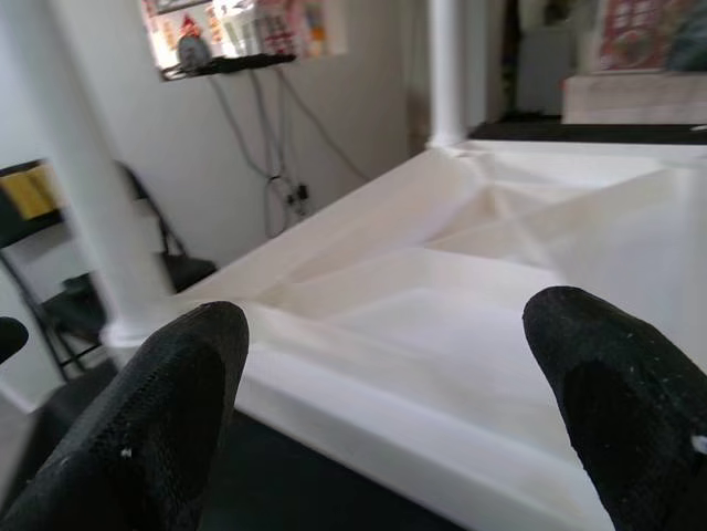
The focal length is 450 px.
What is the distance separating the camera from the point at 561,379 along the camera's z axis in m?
0.084

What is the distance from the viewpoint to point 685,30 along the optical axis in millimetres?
990

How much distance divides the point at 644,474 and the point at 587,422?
0.014 m

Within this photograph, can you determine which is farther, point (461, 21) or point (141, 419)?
point (461, 21)

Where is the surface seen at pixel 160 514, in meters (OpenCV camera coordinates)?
(-0.027, 0.036, 0.063)

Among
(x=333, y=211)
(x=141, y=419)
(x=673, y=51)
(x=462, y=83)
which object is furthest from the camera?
(x=673, y=51)

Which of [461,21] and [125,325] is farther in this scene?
[461,21]

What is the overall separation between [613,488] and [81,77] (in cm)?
27.6

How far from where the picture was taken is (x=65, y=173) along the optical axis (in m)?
0.225

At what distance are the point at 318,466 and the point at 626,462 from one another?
160 mm

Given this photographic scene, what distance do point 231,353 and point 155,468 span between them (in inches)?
0.99

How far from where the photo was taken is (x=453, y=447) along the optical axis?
16.7 cm

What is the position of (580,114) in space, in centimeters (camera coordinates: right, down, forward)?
(58.2, -37.7, 114.5)

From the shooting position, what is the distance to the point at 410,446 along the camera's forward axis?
172mm

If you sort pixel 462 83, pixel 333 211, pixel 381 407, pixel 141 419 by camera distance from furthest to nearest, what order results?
pixel 462 83, pixel 333 211, pixel 381 407, pixel 141 419

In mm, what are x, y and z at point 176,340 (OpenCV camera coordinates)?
(-30, 13, 75)

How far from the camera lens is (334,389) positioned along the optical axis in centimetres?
20.4

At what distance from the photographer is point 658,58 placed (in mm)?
1042

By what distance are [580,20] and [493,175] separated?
0.976 meters

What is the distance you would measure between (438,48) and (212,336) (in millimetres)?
530

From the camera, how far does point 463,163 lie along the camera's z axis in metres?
0.506

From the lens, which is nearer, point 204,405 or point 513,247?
point 204,405

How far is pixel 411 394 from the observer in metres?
0.201
